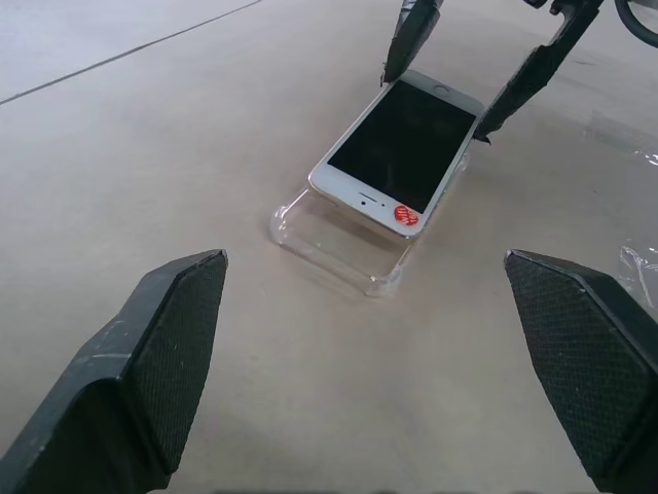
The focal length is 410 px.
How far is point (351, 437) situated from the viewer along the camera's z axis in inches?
4.70

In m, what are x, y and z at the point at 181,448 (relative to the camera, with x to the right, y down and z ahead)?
(-0.026, 0.036, 0.072)

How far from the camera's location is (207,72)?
0.783 feet

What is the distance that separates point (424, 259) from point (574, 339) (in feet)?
0.34

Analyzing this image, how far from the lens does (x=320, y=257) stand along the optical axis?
167 mm

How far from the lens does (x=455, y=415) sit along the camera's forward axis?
0.13m

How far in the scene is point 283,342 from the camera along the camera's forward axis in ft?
0.45

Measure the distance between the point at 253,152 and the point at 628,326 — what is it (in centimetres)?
17.8

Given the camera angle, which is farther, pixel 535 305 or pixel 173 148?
pixel 173 148

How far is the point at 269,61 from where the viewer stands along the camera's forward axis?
0.26m

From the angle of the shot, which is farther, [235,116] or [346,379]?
[235,116]

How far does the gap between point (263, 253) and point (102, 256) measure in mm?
58

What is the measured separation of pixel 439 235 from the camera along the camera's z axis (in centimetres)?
18.9

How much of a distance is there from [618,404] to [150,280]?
3.13 inches

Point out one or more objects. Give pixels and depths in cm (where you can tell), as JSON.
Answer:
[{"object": "clear plastic phone case", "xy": [335, 243]}, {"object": "white smartphone", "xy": [399, 153], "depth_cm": 19.7}]

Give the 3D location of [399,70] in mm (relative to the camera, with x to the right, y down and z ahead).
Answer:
(40, -100, 227)

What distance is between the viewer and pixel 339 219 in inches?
7.26

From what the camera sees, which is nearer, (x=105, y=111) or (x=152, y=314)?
(x=152, y=314)
